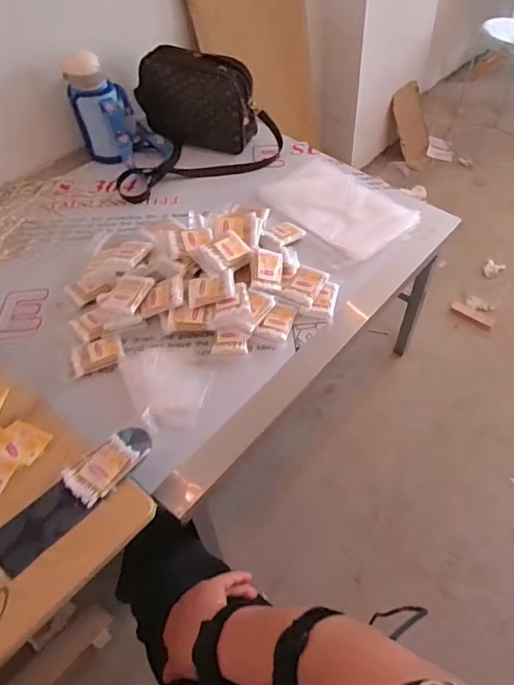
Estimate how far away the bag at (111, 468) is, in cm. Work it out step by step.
Opposite edges: (71, 494), (147, 433)
True span ≈ 11.7 cm
Span in pixels = √((147 - 71)² + (494 - 433)²) = 97 px
Focal length ≈ 470 px
Distance = focal length · true span / span in pixels = 470 · 11.7 / 97 = 56.7 cm
